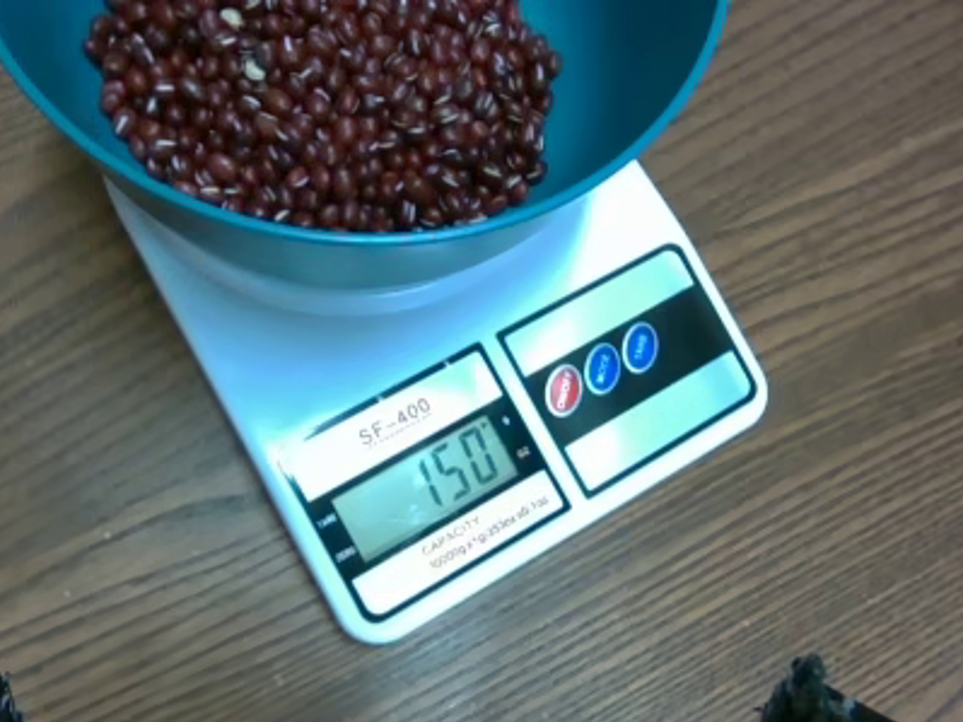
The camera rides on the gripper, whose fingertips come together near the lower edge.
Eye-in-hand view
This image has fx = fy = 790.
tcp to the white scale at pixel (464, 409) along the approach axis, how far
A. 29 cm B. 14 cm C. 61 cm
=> B. 14 cm
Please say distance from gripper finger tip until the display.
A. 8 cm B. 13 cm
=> B. 13 cm
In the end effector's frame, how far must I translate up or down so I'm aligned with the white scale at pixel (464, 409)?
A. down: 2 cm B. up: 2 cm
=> A. down: 2 cm
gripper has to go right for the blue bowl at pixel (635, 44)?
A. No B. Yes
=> B. Yes
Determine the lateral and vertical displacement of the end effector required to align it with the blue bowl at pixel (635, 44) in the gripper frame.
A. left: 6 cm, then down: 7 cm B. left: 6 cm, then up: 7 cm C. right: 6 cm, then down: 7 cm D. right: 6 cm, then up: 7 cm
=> D. right: 6 cm, then up: 7 cm
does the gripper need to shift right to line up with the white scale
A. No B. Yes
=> B. Yes
